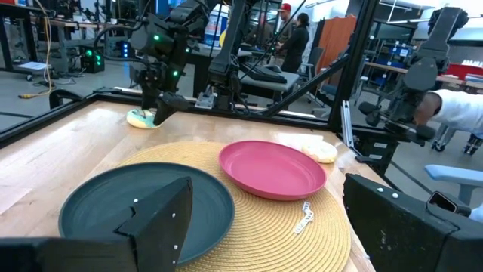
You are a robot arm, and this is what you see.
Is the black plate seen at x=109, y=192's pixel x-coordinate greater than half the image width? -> no
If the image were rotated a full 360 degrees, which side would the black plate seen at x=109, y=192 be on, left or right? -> left
